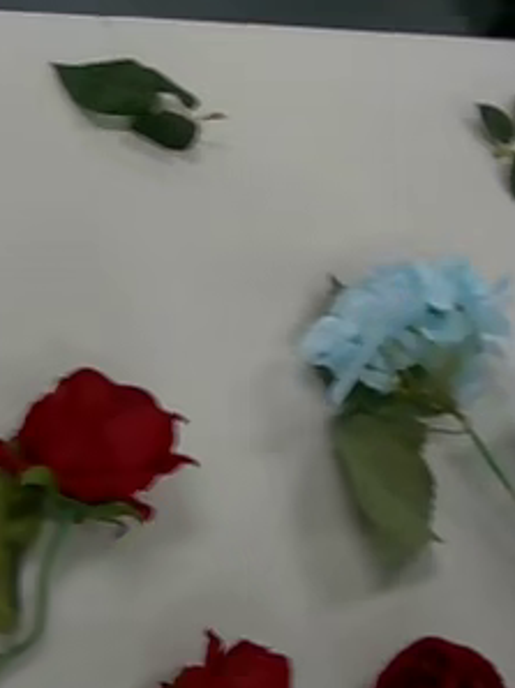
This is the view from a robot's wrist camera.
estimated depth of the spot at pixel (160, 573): 0.475 metres
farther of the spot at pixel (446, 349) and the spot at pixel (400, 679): the spot at pixel (446, 349)
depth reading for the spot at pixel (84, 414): 0.419 metres
